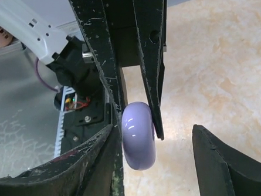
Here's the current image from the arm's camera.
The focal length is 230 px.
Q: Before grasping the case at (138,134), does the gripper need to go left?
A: Yes.
